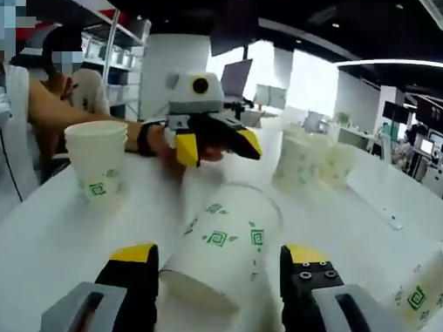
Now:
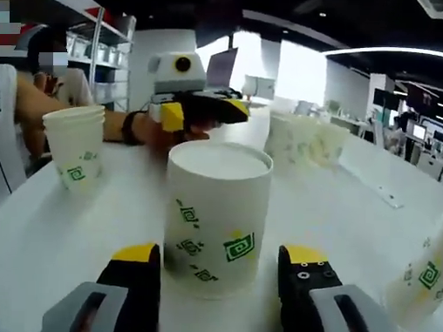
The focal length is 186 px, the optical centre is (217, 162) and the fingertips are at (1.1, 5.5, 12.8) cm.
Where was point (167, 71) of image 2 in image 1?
[185, 92]
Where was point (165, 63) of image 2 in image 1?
[182, 83]
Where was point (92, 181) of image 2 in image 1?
[112, 196]
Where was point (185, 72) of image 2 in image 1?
[202, 94]
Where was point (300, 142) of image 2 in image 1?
[311, 164]
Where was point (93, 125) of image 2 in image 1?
[116, 145]
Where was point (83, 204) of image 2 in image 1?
[101, 216]
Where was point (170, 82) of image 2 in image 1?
[187, 103]
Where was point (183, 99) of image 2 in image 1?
[198, 124]
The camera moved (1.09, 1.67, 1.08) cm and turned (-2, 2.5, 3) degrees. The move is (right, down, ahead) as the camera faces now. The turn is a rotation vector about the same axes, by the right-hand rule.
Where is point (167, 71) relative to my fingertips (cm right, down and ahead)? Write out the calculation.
Same point in image 1: (185, 92)
Lens distortion: too large to triangulate
Depth ≈ 23.4 cm
Right of the camera ≈ -7.0 cm
Down from the camera ≈ -12.9 cm
Offset = (right, down, depth) − fingertips = (-7.0, -12.9, 23.4) − (1.1, 5.5, 12.8) = (-8.1, -18.4, 10.6) cm
Between the fingers? no
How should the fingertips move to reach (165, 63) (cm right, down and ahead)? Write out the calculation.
Same point in image 1: (182, 83)
Lens distortion: too large to triangulate
Depth ≈ 23.0 cm
Right of the camera ≈ -7.4 cm
Down from the camera ≈ -14.3 cm
Offset = (right, down, depth) − fingertips = (-7.4, -14.3, 23.0) − (1.1, 5.5, 12.8) = (-8.5, -19.8, 10.2) cm
Between the fingers? no
